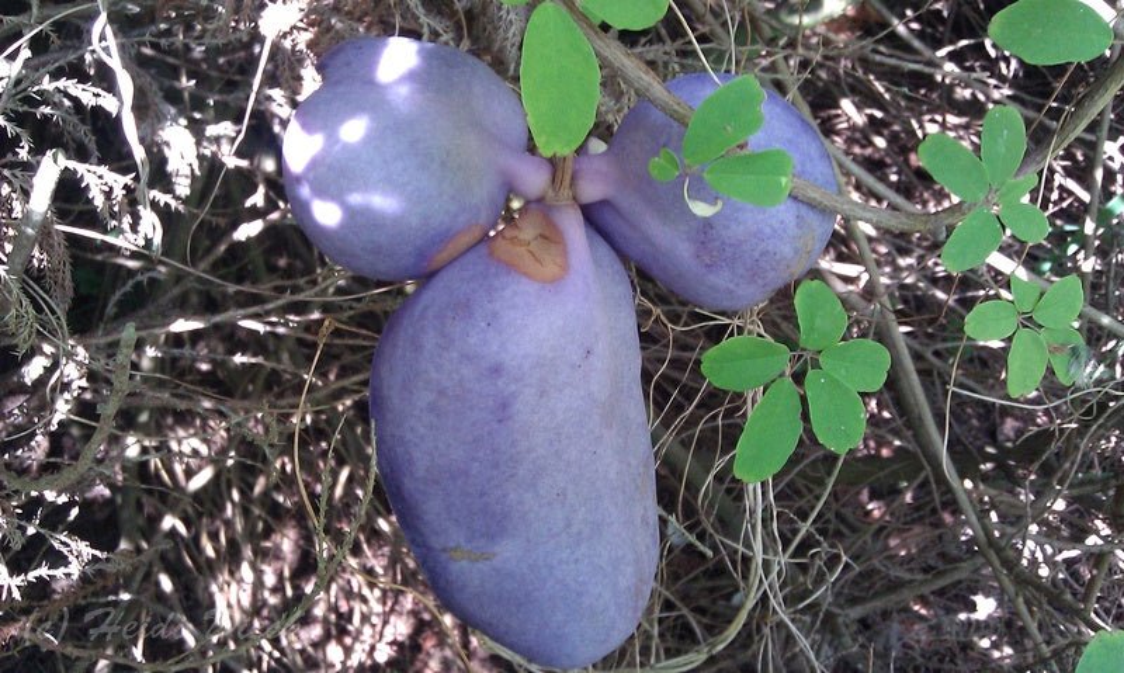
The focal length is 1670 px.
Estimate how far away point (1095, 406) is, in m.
0.49
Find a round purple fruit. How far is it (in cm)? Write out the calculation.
Location: (406, 156)
Edges: (291, 204), (521, 106)
Span in the image = √((521 - 291)² + (204 - 106)²) = 250 px
Physical span ≈ 5.6 cm
Depth = focal length × physical span / span in the image = 1670 × 5.6 / 250 = 37.4 cm
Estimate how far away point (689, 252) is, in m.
0.38
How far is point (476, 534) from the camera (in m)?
0.38
